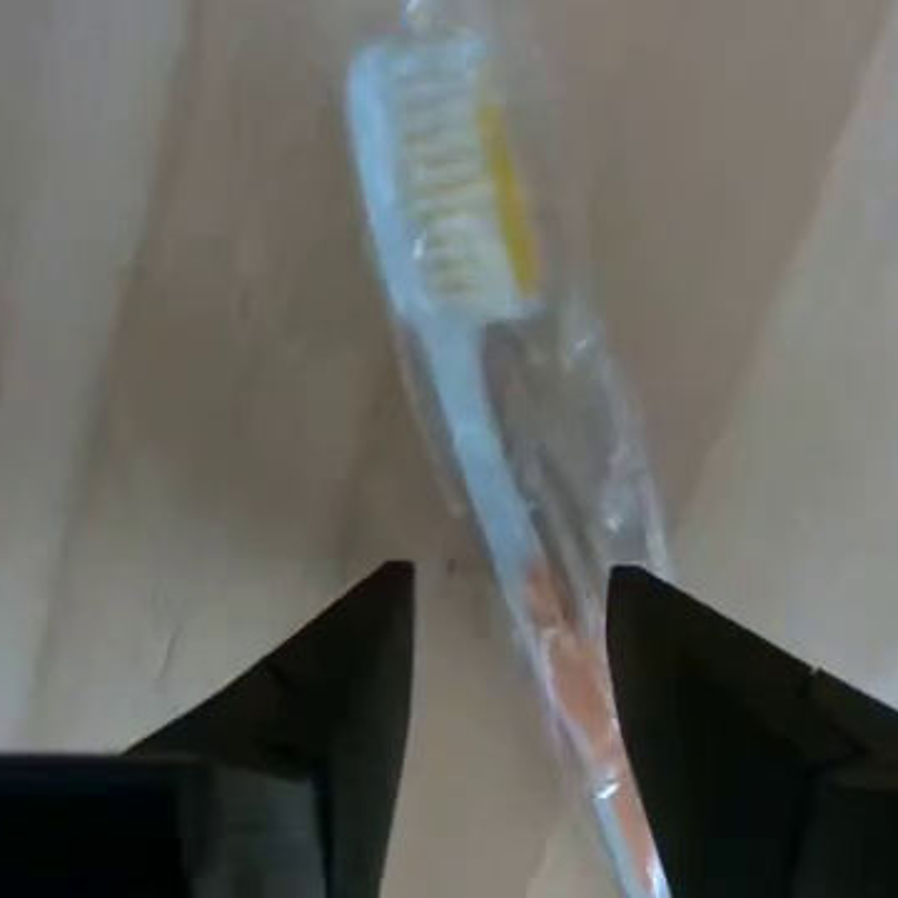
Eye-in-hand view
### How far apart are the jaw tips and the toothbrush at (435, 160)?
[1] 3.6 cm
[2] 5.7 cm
[2]

